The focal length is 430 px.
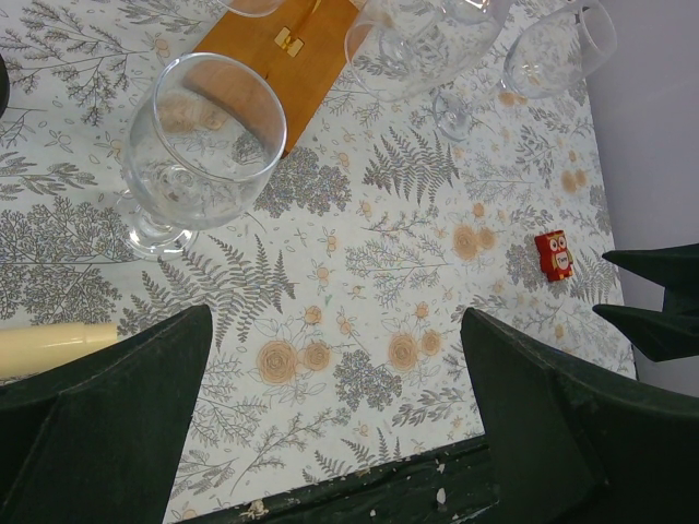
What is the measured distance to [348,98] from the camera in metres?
0.485

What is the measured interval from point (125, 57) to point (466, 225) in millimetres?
416

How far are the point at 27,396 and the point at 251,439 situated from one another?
1.073 ft

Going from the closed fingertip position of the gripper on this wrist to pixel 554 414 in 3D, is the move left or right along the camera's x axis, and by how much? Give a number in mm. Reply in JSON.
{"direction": "right", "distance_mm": 44}

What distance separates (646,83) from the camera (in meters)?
0.745

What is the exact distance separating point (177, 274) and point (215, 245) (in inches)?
1.67

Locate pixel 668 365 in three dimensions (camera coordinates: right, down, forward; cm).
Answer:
(55.9, 16.9, 72.1)

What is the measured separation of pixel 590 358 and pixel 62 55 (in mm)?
746

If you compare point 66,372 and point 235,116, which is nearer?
point 66,372

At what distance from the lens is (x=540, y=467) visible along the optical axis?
0.092 m

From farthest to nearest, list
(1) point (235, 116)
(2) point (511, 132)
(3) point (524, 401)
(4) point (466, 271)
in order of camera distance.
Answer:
(2) point (511, 132) > (4) point (466, 271) > (1) point (235, 116) > (3) point (524, 401)

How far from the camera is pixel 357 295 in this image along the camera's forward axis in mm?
449

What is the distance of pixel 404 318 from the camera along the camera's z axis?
47.7 centimetres

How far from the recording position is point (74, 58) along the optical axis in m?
0.345

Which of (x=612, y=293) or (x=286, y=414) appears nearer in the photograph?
(x=286, y=414)

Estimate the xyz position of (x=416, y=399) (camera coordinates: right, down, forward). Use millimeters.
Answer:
(83, 145, 468)

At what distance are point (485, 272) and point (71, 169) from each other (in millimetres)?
465

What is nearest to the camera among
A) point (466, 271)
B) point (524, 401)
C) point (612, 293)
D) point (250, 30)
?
point (524, 401)

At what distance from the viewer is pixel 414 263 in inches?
19.53

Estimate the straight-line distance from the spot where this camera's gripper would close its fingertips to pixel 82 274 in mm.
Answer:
264

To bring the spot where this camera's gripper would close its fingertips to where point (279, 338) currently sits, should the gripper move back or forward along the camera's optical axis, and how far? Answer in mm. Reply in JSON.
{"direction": "forward", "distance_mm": 248}

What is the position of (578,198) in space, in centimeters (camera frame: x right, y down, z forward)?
(39.1, -11.2, 70.0)

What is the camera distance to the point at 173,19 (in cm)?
39.3

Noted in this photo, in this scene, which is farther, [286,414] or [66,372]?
[286,414]

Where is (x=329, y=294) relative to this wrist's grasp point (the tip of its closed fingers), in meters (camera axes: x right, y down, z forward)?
(-0.010, 0.010, 0.283)

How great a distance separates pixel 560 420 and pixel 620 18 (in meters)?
0.988

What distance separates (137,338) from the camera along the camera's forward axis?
0.109 m
